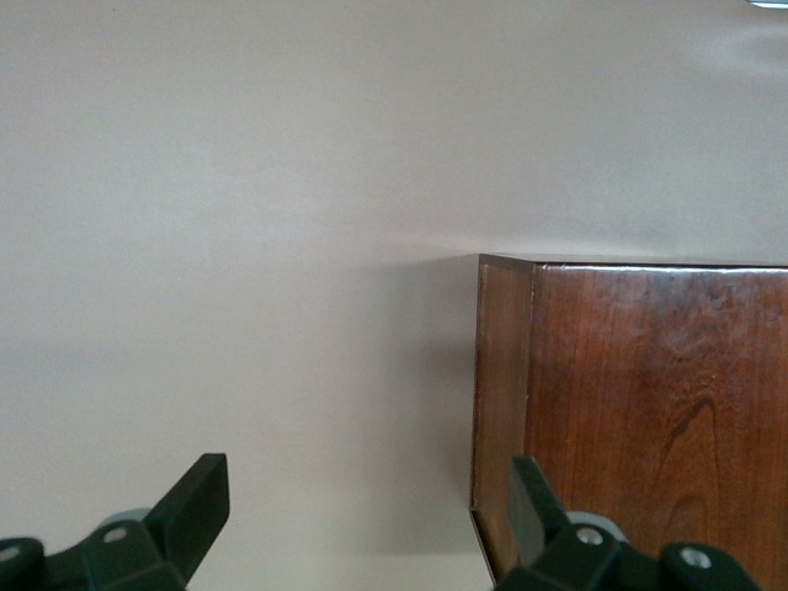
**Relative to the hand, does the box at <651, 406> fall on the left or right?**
right

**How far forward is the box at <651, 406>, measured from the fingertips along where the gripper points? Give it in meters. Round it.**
0.24

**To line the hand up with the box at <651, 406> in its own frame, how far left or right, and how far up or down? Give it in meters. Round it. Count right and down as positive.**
[0.23, 0.05]

